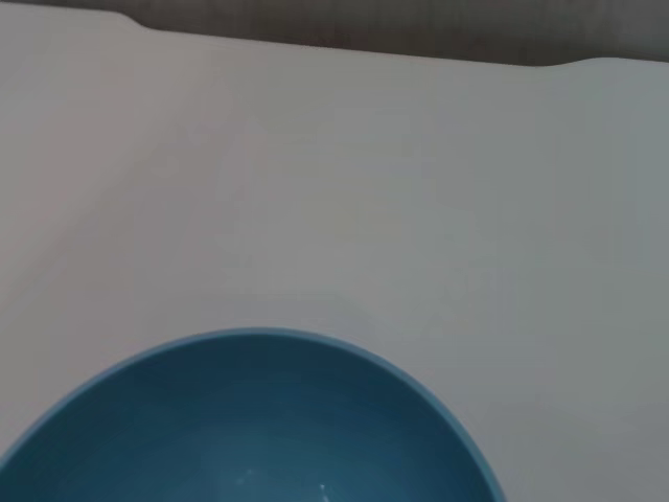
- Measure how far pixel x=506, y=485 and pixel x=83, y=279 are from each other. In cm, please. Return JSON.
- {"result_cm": 22.5}
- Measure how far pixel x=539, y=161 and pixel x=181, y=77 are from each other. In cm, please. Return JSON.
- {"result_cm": 26.7}
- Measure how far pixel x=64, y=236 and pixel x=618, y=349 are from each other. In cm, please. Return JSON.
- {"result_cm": 28.7}
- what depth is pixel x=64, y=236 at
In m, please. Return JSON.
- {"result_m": 0.351}
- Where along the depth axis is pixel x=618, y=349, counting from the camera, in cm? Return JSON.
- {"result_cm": 27.9}
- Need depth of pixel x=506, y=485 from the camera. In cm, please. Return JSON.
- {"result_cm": 23.7}
